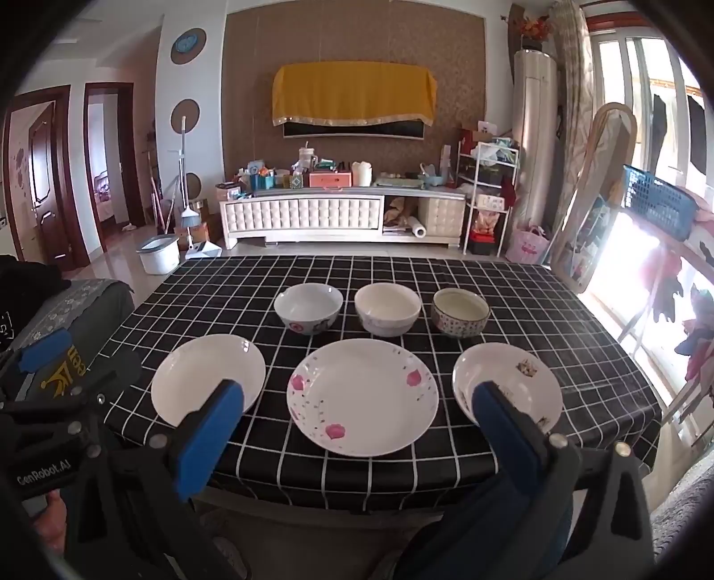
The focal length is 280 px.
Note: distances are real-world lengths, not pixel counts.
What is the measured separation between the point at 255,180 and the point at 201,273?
4.218 feet

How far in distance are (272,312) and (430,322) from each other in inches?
11.99

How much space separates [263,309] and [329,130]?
1747 millimetres

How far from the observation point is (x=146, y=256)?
1.44 metres

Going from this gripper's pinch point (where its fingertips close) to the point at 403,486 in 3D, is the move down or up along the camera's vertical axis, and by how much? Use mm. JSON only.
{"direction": "down", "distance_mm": 168}

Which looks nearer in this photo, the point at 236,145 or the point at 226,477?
the point at 226,477

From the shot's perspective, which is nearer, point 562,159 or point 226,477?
point 226,477

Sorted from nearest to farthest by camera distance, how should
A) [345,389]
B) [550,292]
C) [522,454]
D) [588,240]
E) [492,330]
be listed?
1. [522,454]
2. [345,389]
3. [492,330]
4. [550,292]
5. [588,240]

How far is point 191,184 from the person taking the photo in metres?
1.89

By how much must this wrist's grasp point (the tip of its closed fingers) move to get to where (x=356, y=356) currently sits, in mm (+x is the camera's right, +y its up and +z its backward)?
(-3, -43, -266)

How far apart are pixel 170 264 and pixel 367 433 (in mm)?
1866

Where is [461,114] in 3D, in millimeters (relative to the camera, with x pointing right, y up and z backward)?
(813, 1481, -1659)

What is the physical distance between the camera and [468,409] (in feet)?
1.03

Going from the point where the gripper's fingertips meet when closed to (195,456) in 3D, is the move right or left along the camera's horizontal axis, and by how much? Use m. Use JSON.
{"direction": "left", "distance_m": 0.052}

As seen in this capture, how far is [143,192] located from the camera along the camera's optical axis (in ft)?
8.43

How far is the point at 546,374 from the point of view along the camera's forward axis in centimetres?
34.1

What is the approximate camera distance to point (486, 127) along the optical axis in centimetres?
162.2

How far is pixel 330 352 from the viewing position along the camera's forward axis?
38.9cm

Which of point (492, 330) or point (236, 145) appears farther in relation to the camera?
point (236, 145)

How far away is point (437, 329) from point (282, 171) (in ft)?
5.82

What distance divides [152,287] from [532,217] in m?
2.77

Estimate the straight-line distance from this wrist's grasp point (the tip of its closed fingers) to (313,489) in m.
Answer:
0.22

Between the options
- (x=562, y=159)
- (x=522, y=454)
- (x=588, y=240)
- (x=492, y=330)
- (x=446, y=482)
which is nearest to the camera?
(x=522, y=454)

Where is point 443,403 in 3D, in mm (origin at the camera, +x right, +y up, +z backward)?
(119, -141, -348)

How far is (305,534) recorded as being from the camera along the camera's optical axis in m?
0.48

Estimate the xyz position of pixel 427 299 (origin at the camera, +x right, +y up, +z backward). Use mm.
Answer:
(148, 8, -571)

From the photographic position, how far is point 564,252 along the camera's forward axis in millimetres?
1705
